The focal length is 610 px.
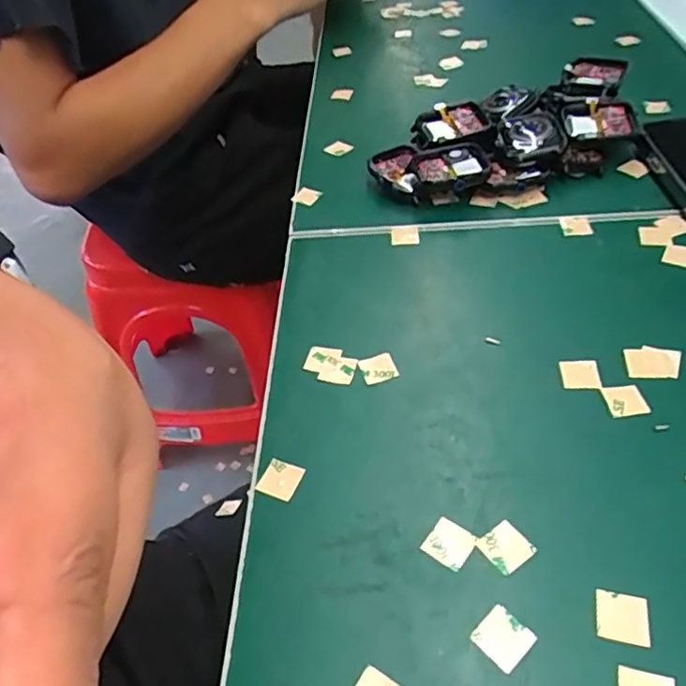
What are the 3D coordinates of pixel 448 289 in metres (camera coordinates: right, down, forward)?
(0.055, -0.028, 0.316)

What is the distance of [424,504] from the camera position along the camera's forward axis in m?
0.228

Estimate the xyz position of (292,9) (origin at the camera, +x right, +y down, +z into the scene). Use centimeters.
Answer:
(-4.9, -32.6, 59.6)

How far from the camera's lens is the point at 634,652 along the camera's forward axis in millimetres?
187

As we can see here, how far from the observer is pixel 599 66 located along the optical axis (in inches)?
16.10

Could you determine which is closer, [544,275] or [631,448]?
[631,448]

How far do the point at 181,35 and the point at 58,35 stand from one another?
147mm

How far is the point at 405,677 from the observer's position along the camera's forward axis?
18.7cm

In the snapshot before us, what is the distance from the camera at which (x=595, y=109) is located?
0.382 m

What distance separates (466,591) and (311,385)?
0.362ft

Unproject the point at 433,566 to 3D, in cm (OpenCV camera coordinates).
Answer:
(3.1, 7.8, 21.2)

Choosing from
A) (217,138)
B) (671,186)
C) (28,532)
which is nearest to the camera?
(28,532)

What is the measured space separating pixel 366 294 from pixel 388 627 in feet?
0.541

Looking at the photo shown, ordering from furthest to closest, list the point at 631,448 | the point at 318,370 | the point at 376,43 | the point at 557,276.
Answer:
the point at 376,43
the point at 557,276
the point at 318,370
the point at 631,448

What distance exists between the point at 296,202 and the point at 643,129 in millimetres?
213

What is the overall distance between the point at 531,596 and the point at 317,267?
200 millimetres

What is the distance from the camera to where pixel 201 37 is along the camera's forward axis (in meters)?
0.594

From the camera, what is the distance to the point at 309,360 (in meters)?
0.285

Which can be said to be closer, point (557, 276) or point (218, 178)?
point (557, 276)

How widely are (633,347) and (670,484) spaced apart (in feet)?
0.226

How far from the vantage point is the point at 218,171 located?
2.438 feet

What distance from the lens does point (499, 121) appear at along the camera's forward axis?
386mm
